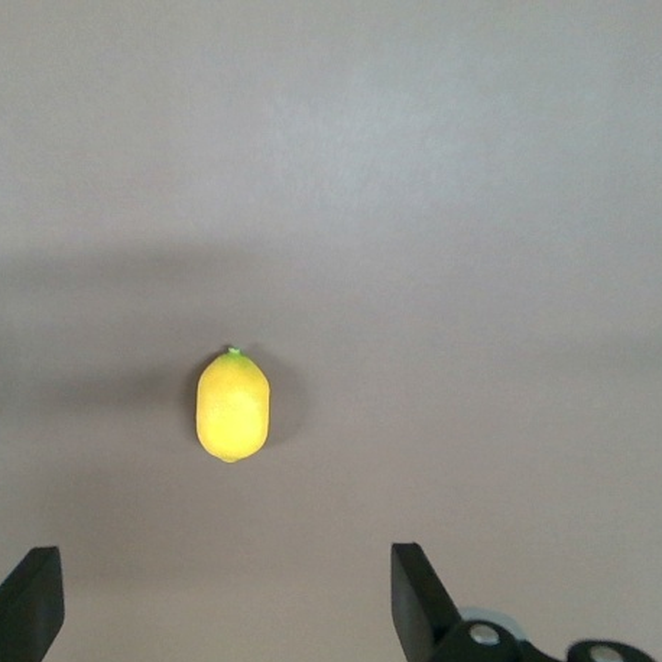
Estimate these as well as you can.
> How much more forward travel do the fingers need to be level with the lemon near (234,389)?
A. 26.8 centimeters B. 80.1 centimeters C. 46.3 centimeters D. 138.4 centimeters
A
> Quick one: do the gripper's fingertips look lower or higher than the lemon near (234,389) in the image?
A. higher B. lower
B
